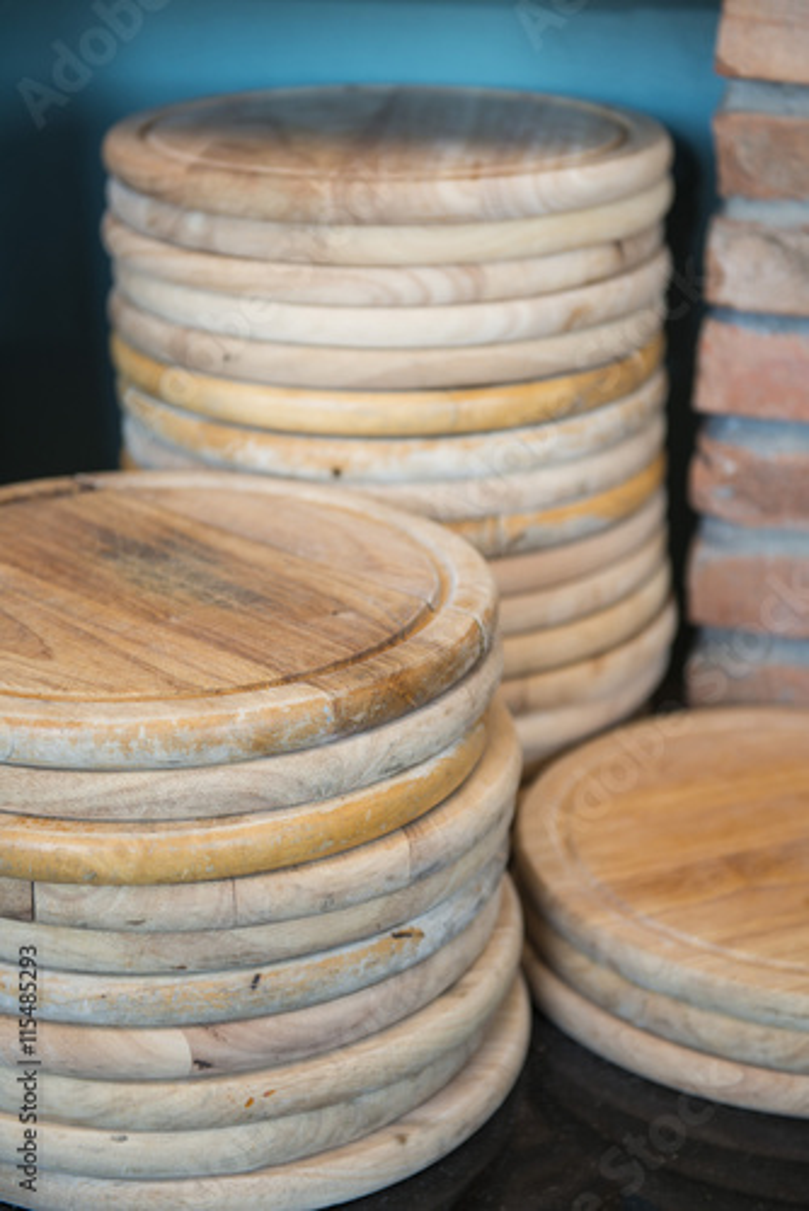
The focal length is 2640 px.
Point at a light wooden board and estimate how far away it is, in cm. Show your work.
Position in the image: (393, 238)
Endpoints: (127, 224), (664, 214)
Span in the image = √((664 − 127)² + (224 − 214)²) = 537 px
True span ≈ 23.6 cm
Depth = focal length × true span ÷ span in the image = 2640 × 23.6 ÷ 537 = 116.0 cm
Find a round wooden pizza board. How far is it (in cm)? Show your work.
Position in the image: (379, 277)
Endpoints: (107, 248), (655, 253)
Span in the image = √((655 − 107)² + (253 − 248)²) = 548 px
True span ≈ 24.0 cm
Depth = focal length × true span ÷ span in the image = 2640 × 24.0 ÷ 548 = 115.6 cm
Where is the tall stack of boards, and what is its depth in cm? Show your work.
Position in the image: (425, 340)
Endpoints: (173, 107), (672, 606)
Span in the image = √((672 − 173)² + (606 − 107)²) = 706 px
True span ≈ 31.7 cm
Depth = focal length × true span ÷ span in the image = 2640 × 31.7 ÷ 706 = 118.5 cm
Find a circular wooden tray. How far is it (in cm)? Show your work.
Position in the image: (386, 153)
Endpoints: (105, 153), (667, 153)
Span in the image = 667 − 105 = 562 px
True span ≈ 25.7 cm
Depth = focal length × true span ÷ span in the image = 2640 × 25.7 ÷ 562 = 120.7 cm
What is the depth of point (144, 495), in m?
1.146
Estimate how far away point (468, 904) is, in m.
1.040
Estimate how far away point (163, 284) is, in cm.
119.5
